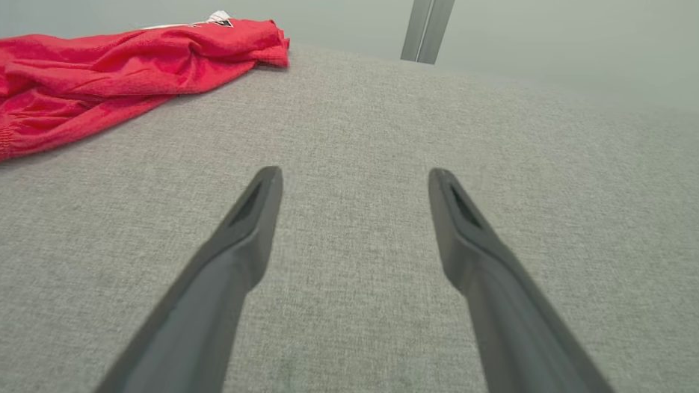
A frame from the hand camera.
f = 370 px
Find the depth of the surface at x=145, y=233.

About 194 millimetres

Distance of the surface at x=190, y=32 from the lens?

About 283 millimetres

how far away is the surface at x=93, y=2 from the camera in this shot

About 666 millimetres

